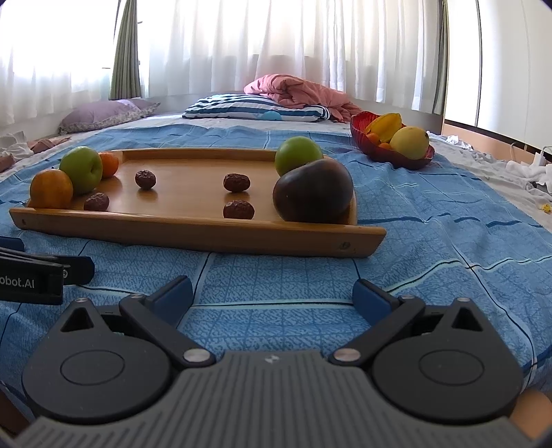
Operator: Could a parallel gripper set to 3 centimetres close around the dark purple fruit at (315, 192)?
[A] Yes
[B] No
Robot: B
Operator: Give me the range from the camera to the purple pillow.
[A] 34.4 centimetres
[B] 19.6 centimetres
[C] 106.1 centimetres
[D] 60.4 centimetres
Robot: C
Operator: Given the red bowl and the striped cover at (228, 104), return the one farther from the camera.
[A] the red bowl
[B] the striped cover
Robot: B
